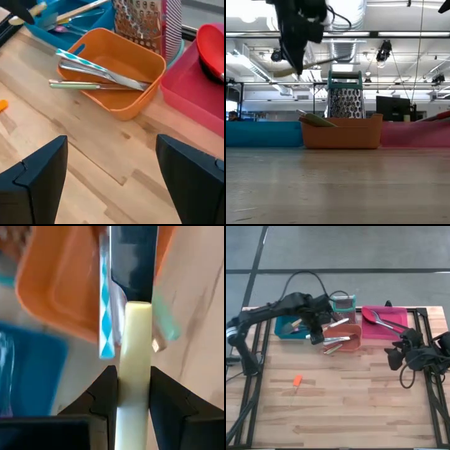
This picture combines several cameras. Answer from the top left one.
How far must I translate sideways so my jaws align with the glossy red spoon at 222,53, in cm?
Right by 22.7 cm.
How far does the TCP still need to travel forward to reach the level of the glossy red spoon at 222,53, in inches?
11.8 in.
